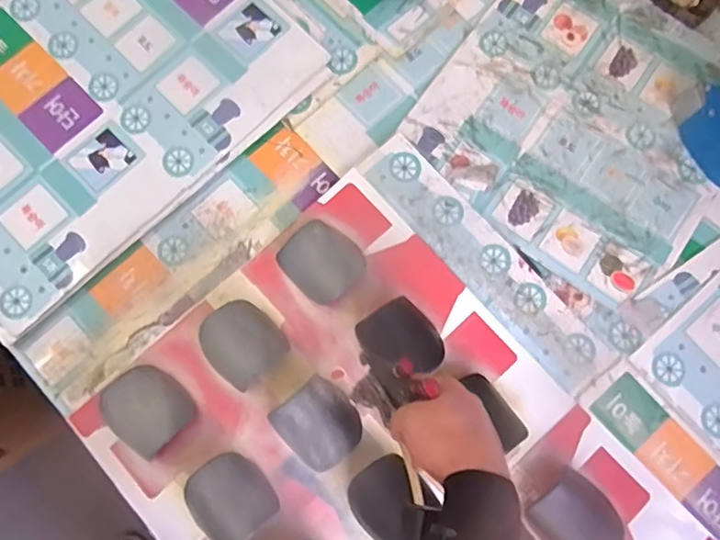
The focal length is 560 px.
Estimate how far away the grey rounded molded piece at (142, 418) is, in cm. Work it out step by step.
Opposite edges: (118, 377), (174, 437)
Real span: about 9.5 cm
Apparent span = sqrt((174 - 118)^2 + (437 - 377)^2) = 82 px
Depth = focal length * real span / apparent span = 560 * 9.5 / 82 = 64.9 cm
